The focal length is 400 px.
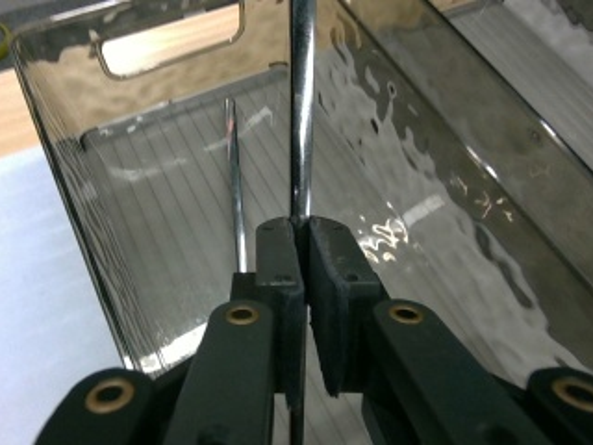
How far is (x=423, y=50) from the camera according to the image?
0.742ft

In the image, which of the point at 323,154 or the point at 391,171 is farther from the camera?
the point at 323,154

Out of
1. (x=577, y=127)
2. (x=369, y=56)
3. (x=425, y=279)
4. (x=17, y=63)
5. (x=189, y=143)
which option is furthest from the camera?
(x=577, y=127)

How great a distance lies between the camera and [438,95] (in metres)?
0.229

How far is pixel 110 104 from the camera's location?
237mm

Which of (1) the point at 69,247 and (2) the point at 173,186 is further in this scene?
(2) the point at 173,186

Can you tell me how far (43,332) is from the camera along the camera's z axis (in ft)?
0.619

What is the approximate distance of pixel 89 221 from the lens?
0.158 metres

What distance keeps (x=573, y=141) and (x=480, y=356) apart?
169 millimetres

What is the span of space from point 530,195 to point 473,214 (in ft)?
0.125

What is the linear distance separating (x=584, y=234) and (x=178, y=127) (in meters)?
0.221

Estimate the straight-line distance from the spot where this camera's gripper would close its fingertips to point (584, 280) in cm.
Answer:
10.7

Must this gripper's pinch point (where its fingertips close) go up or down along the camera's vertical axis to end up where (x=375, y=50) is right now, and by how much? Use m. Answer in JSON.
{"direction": "up", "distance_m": 0.090}

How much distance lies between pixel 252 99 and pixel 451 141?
0.457 ft

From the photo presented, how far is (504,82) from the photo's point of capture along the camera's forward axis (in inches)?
7.42

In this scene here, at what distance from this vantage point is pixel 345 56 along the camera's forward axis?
220 mm

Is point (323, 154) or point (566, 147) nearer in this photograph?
point (566, 147)

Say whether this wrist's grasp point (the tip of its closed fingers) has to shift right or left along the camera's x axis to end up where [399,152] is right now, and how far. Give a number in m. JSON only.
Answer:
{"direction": "right", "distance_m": 0.052}

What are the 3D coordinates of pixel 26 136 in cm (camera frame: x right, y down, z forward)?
(-18.2, -5.8, 25.7)

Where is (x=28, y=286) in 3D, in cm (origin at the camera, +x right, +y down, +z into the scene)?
(-13.9, 3.3, 19.8)

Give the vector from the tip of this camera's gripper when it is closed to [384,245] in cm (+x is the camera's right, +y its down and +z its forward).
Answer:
(4.8, 0.5, 11.6)

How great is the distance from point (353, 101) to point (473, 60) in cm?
6.2

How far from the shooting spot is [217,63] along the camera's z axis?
0.257 metres

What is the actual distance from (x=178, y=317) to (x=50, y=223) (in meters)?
0.092

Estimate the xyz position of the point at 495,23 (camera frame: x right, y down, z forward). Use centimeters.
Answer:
(15.6, -15.7, 32.7)

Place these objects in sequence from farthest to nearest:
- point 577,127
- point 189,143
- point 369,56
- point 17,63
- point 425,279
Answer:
point 577,127 → point 189,143 → point 425,279 → point 369,56 → point 17,63

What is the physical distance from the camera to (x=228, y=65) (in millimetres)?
261
